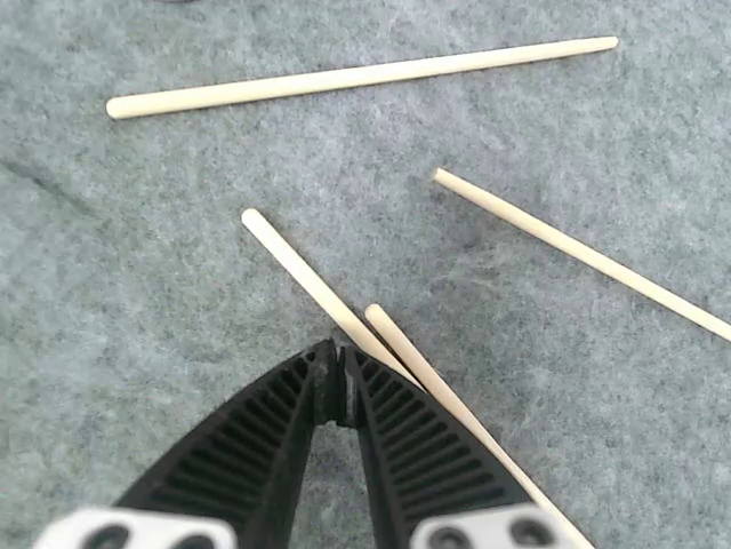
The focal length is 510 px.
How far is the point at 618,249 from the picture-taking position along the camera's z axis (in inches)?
7.88

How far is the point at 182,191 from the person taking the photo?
0.489ft

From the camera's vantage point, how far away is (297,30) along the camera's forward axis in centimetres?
17.2

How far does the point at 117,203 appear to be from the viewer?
142 millimetres

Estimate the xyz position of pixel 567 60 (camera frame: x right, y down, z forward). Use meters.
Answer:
(0.077, -0.087, 0.210)

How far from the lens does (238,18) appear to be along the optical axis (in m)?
0.165

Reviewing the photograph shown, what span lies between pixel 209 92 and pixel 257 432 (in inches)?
4.12

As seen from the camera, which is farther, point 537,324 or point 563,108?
point 563,108

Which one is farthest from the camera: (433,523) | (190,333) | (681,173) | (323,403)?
(681,173)

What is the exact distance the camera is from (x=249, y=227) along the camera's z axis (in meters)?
0.152

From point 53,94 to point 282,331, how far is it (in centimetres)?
9.1

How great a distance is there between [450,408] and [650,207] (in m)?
0.122

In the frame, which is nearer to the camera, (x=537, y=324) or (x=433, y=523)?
(x=433, y=523)

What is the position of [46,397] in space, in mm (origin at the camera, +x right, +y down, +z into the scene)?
(-82, 30, 127)

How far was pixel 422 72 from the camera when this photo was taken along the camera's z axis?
18.2cm

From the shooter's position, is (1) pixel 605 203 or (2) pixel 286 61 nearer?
(2) pixel 286 61

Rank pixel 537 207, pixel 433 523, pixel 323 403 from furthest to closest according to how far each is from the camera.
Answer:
pixel 537 207 → pixel 323 403 → pixel 433 523

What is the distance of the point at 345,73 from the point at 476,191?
6.0 cm

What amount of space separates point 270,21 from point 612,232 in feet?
0.480

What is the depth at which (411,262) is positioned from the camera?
170 mm

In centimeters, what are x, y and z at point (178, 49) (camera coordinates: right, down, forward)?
(-6.0, -6.8, 15.7)

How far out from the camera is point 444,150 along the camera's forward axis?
0.183 metres

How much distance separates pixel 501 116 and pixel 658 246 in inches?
3.27
